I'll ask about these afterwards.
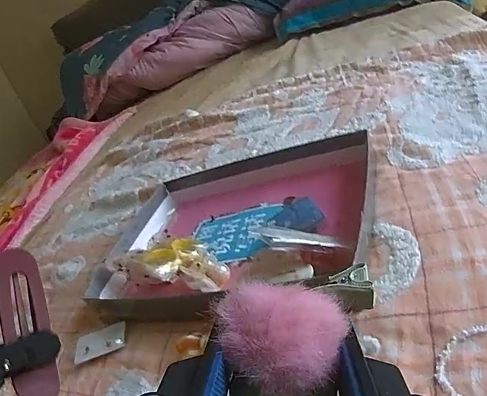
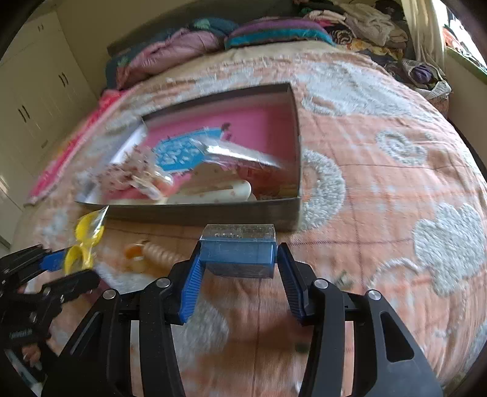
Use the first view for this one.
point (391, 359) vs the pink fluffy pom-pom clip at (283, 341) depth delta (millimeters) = 135
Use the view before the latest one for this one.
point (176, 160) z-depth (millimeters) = 719
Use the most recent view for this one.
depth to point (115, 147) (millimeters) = 272
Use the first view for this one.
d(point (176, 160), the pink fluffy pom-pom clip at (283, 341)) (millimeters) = 641
